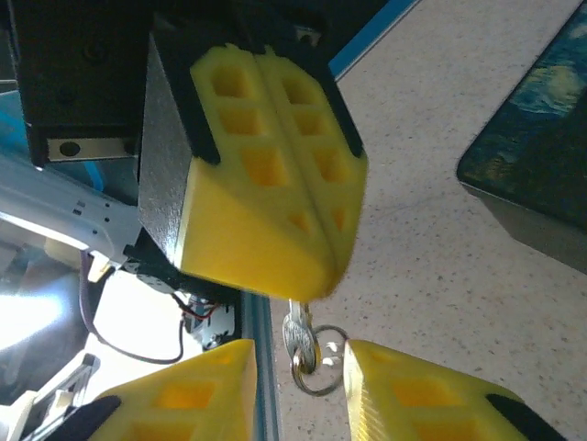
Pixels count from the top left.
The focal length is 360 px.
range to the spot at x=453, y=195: 313 mm
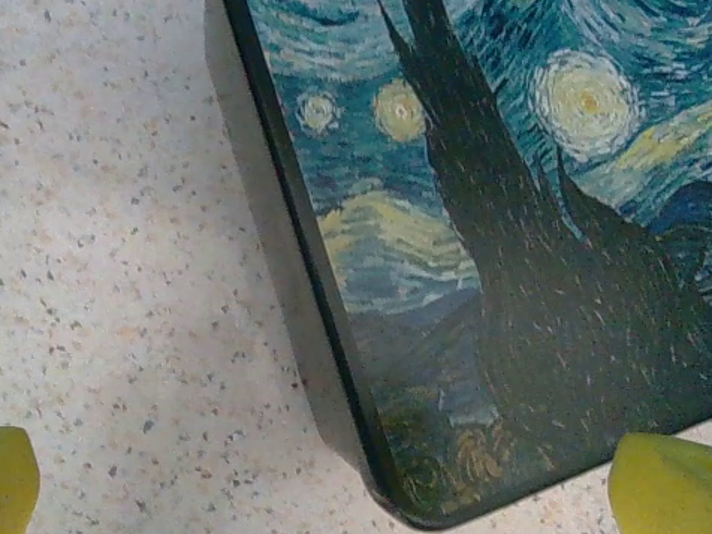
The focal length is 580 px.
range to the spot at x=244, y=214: 220 mm
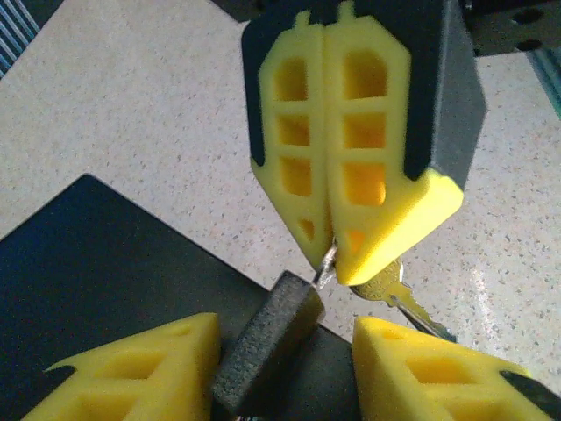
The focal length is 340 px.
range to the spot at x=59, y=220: 124 mm
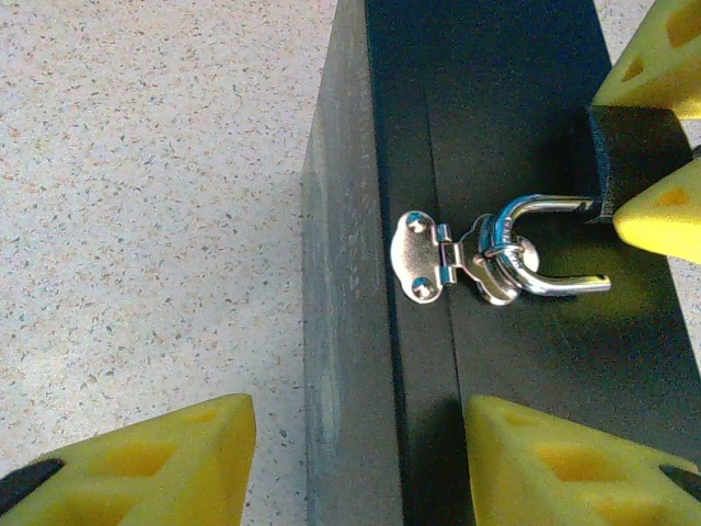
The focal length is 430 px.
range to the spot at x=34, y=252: 256 mm
